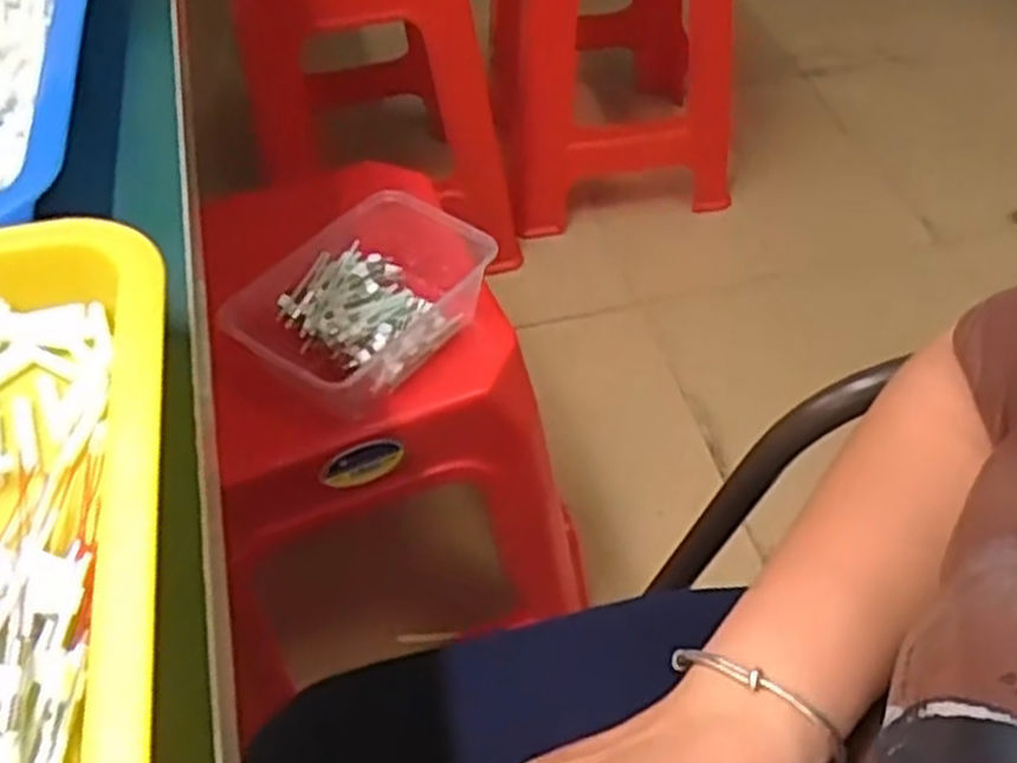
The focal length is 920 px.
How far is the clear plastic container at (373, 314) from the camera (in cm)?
65.7
